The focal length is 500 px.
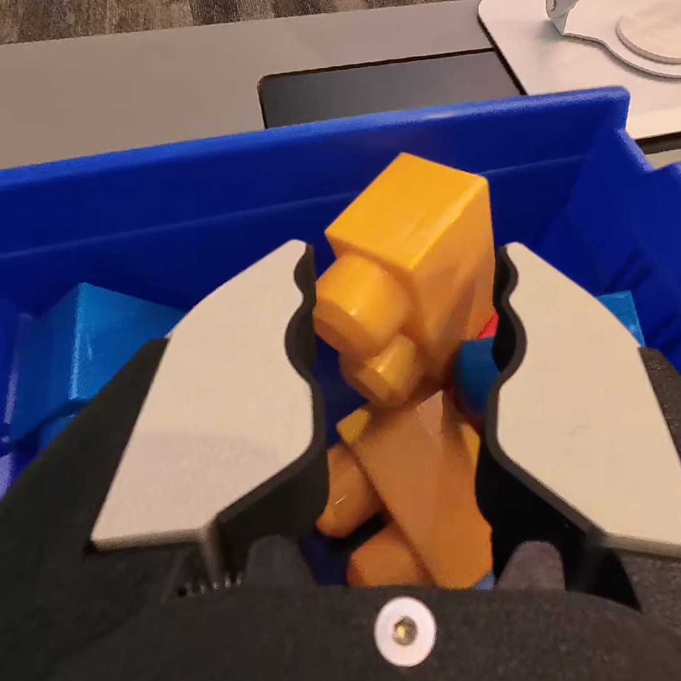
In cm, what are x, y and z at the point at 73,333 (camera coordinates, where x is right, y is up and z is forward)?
(-7.3, 0.4, 15.6)

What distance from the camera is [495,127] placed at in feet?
0.479

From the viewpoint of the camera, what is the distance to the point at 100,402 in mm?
87

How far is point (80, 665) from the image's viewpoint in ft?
0.180

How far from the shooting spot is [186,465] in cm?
7.6

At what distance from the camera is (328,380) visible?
0.705ft

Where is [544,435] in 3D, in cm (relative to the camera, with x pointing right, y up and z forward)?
(3.1, -1.4, 7.3)

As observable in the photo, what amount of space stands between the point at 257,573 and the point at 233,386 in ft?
0.104

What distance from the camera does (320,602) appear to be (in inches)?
2.21

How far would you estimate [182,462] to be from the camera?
7.6cm

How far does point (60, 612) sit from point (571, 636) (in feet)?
0.175

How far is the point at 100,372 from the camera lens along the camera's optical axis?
0.156 metres

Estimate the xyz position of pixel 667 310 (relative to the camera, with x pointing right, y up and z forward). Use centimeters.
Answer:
(10.1, 0.9, 14.2)

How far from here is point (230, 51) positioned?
0.323m
